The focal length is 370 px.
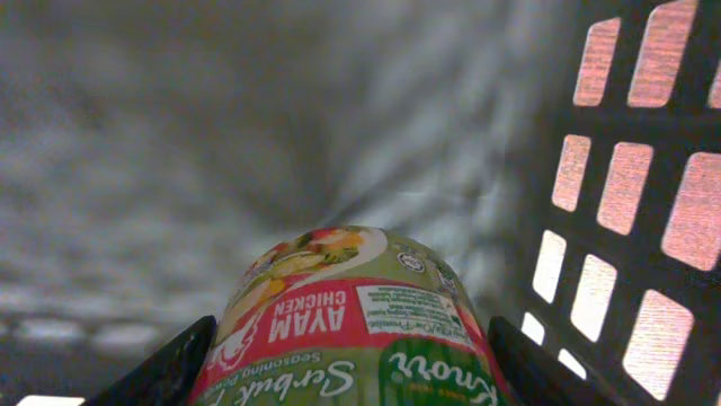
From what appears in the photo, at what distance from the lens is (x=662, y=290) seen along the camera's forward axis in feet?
0.30

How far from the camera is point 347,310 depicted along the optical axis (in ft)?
0.21

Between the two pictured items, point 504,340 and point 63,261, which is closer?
point 504,340

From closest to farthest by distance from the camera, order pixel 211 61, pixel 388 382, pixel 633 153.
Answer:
pixel 388 382 < pixel 633 153 < pixel 211 61

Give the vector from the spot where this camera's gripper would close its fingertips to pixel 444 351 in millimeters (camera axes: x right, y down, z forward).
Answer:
(15, -10, -33)

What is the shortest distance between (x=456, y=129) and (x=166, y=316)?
0.15 m

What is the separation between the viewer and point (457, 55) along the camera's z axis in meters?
0.14

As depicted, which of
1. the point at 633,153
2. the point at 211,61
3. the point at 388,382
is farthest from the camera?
the point at 211,61

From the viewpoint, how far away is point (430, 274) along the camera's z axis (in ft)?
0.26

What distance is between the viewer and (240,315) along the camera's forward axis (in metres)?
0.07

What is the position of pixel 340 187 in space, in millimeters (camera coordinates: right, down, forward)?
(-7, -6, 154)

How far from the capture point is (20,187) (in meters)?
0.15

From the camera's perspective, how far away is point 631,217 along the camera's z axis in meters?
0.10

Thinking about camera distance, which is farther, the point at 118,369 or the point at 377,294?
the point at 118,369

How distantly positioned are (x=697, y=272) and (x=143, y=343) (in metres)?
0.21

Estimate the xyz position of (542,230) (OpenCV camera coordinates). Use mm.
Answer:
(72, 11, 141)

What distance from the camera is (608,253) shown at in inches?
4.32

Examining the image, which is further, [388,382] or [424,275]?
[424,275]

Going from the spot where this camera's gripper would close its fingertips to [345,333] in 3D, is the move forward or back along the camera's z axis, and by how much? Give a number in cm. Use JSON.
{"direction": "back", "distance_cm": 3.4}

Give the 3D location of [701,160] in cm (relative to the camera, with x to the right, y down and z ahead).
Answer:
(8.1, -1.0, 8.6)

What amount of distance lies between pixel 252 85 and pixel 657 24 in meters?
0.13

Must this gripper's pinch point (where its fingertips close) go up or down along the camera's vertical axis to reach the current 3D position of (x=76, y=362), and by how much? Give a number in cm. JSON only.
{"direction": "down", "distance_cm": 4.3}

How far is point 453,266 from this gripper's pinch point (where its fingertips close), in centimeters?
8.2

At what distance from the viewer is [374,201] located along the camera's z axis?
6.13 inches

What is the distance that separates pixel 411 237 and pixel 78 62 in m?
0.15

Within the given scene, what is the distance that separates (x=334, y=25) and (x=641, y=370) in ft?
0.48

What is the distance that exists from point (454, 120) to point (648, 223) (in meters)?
0.07
